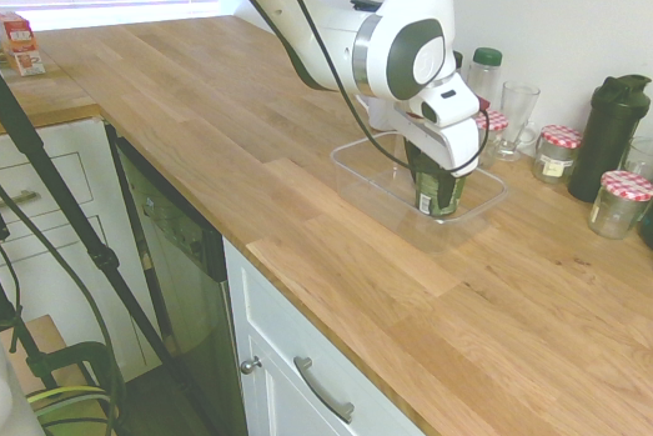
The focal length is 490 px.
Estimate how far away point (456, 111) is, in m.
0.624
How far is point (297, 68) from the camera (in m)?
0.596
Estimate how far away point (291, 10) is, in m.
0.520
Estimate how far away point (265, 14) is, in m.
0.518
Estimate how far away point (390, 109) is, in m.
0.776
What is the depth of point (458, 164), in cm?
66.0
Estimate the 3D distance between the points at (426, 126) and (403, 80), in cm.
16.1
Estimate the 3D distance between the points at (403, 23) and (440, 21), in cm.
5.8
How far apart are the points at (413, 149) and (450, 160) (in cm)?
12.4
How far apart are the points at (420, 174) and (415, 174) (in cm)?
1.0
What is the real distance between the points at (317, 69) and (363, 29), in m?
0.077
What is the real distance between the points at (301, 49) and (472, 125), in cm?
23.8
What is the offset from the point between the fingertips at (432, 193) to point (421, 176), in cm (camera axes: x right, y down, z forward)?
-1.8, -2.9, 1.3
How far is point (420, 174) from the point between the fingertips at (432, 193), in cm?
3.9
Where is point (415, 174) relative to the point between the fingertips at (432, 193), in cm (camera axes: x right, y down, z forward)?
-2.9, -3.2, 0.3
